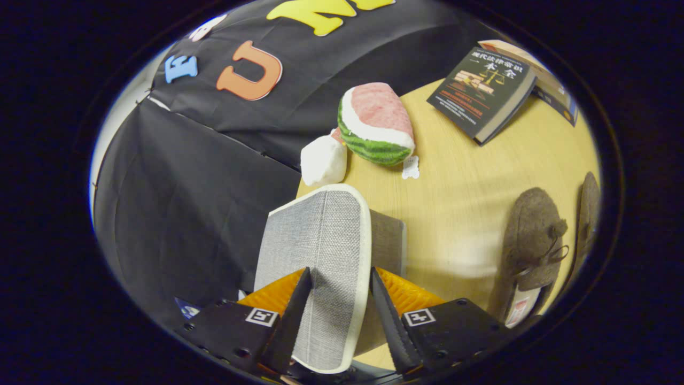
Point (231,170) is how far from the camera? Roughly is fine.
31 in
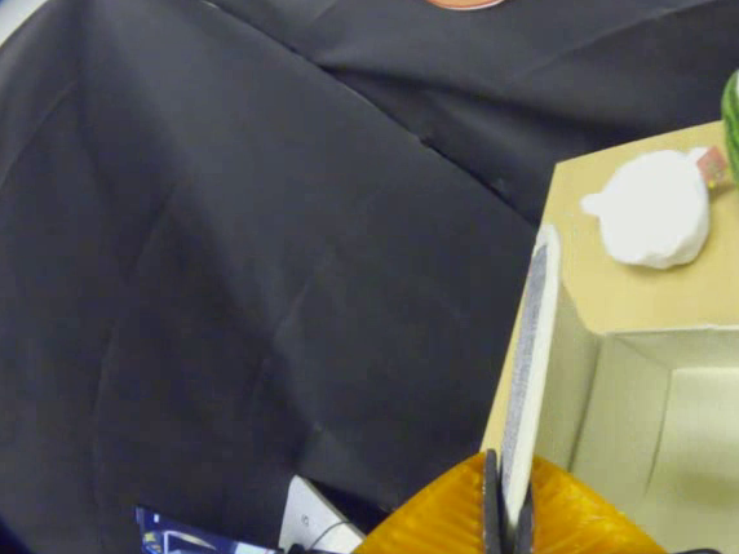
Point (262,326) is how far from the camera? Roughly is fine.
35 in
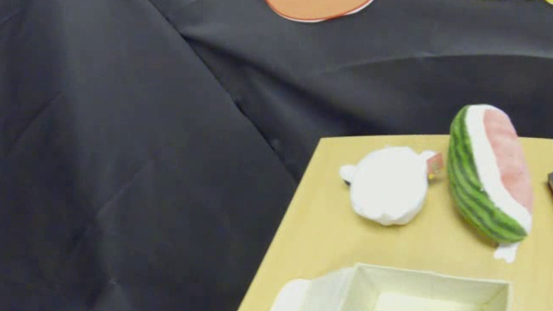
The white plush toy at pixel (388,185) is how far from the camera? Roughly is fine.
18 in
